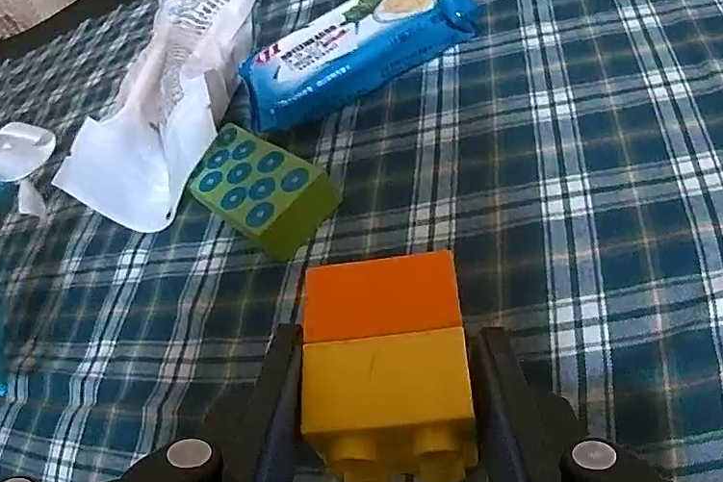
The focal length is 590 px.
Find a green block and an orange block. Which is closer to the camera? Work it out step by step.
Green block: at (275, 197), depth ≈ 18.1 cm
Orange block: at (382, 297), depth ≈ 11.2 cm
Comparison: 11.2 < 18.1
Closer to the camera: orange block
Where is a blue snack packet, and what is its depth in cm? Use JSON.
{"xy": [398, 23], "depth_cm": 20.9}
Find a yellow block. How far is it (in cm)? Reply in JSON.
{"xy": [382, 406], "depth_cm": 9.8}
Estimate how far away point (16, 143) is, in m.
0.18
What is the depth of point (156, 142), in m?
0.20
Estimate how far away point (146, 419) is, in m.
0.16
